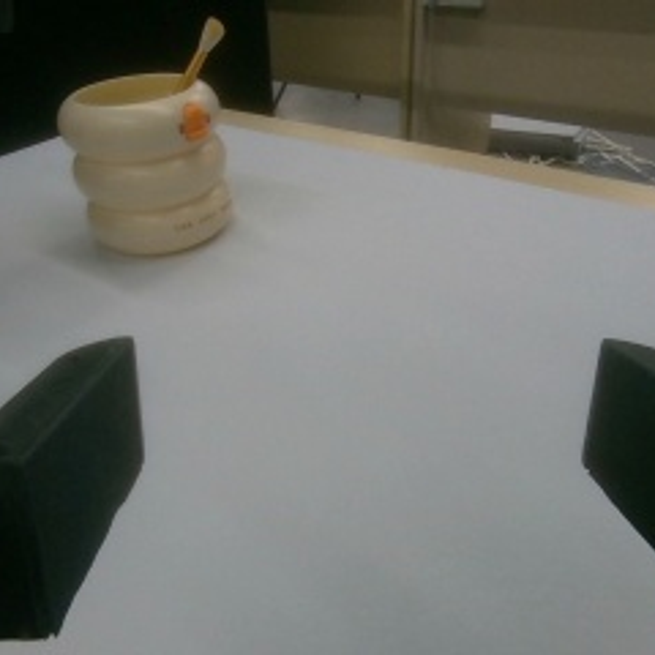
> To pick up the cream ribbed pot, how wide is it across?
My estimate is 9.6 cm.
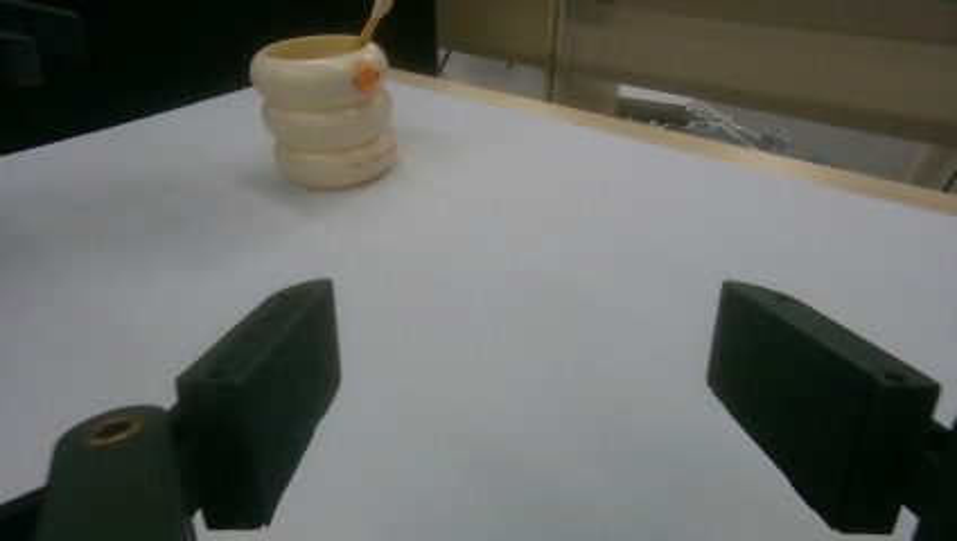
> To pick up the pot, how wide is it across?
My estimate is 10.0 cm.
